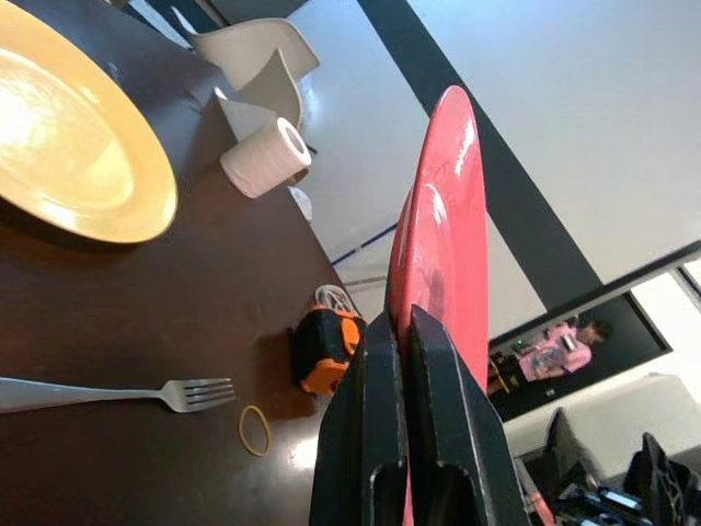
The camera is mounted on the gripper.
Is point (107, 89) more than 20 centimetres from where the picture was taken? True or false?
true
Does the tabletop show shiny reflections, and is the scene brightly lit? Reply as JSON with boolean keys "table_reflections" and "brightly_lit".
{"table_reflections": true, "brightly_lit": true}
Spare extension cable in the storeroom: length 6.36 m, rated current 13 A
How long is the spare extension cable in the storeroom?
The spare extension cable is 6.36 m long.
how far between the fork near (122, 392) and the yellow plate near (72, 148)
19.8 centimetres
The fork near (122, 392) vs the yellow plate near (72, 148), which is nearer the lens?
the fork
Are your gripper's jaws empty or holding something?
Holding something
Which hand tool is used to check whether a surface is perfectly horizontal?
A spirit level
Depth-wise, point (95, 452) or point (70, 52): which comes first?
point (95, 452)
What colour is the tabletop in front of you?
Dark brown
